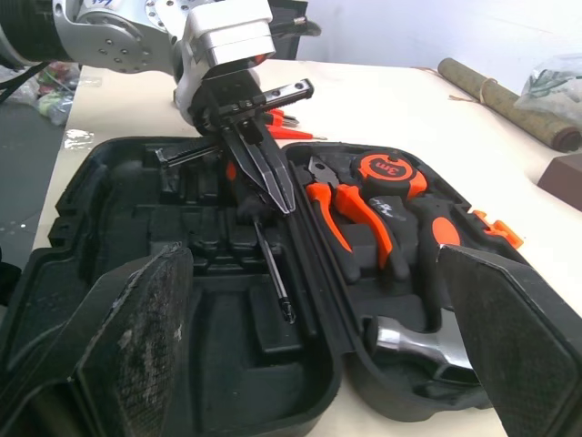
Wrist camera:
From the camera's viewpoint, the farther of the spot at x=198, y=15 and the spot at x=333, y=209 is the spot at x=333, y=209.
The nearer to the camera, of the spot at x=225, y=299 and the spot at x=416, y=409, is the spot at x=416, y=409.
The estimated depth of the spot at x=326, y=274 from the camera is 21.1cm.
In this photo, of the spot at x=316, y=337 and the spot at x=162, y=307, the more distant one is the spot at x=316, y=337.
